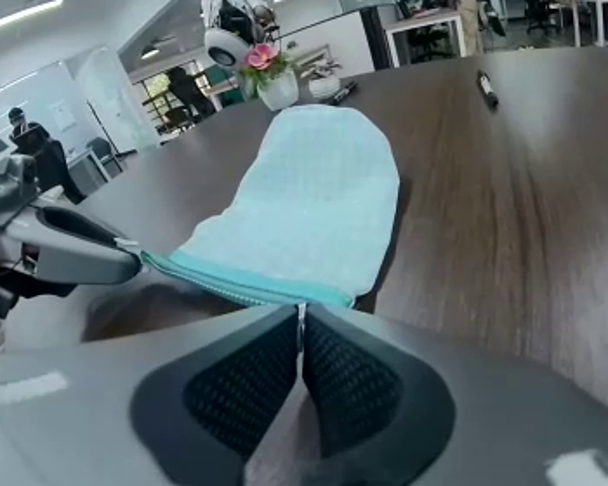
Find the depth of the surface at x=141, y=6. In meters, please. 2.544 meters
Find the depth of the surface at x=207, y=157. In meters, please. 0.433 meters
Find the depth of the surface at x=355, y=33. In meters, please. 1.995 meters
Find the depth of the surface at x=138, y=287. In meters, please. 0.214 meters
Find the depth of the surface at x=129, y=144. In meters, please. 4.278 meters
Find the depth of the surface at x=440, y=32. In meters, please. 2.691 meters
